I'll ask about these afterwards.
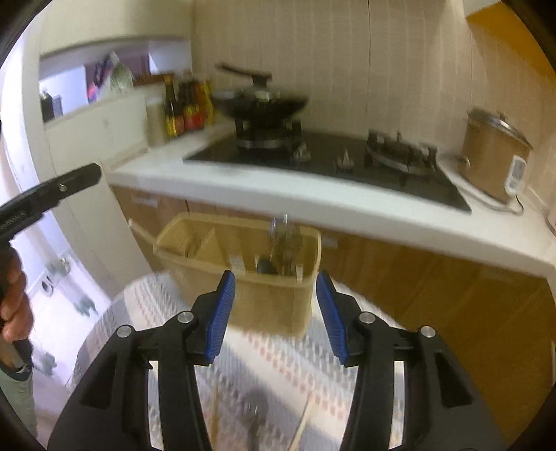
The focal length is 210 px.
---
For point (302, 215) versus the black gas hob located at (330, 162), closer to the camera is point (302, 215).
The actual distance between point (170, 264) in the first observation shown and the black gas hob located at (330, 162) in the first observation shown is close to 40.2cm.
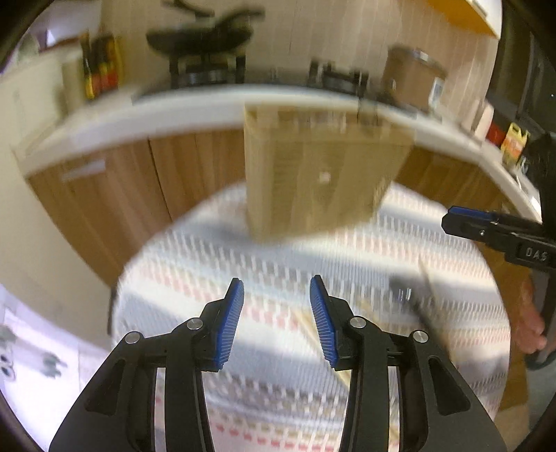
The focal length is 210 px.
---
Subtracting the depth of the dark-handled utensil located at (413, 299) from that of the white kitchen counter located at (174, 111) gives 6.0cm.
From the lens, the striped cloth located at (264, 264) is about 23.8cm away.
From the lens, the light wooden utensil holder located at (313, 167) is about 18.0cm away.
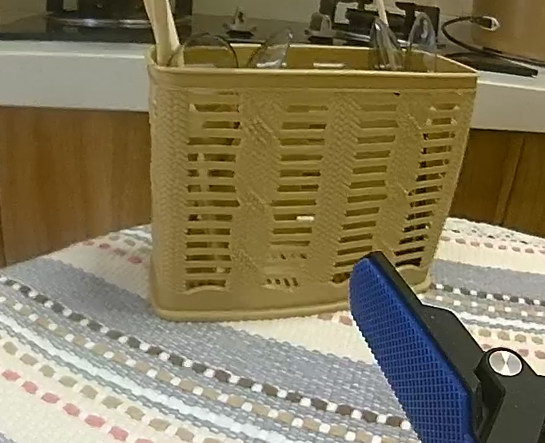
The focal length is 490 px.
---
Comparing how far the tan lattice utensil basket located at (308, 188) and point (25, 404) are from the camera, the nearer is point (25, 404).
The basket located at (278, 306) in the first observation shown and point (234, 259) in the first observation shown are 10.2cm apart.
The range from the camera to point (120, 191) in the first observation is 58.8cm.
